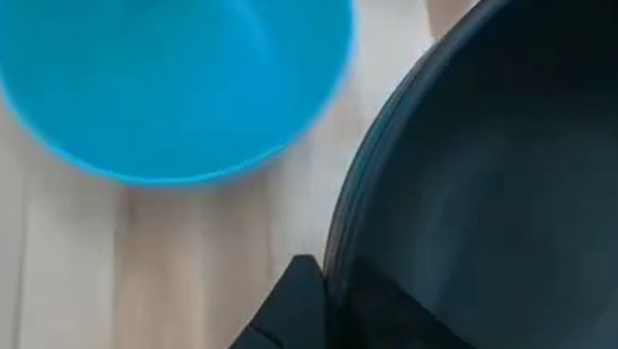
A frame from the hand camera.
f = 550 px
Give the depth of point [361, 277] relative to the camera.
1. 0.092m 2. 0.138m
1. 0.092m
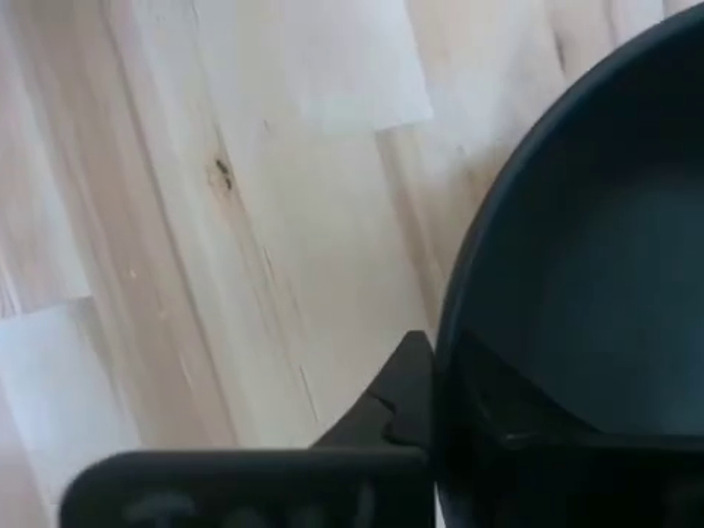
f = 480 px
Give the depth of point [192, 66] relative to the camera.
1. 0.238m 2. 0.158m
2. 0.158m
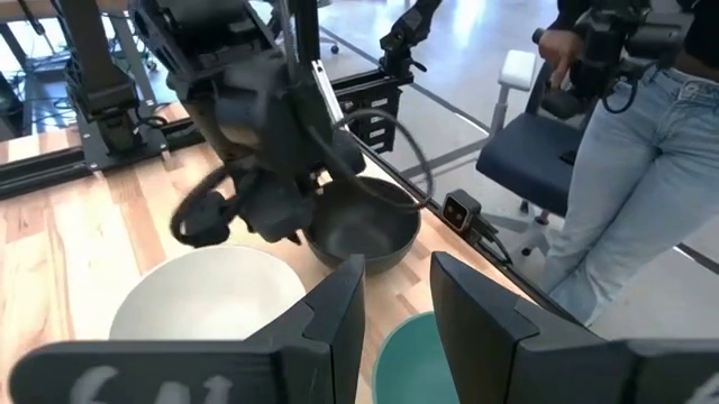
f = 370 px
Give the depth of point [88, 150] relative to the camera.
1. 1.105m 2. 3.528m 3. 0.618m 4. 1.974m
3. 0.618m
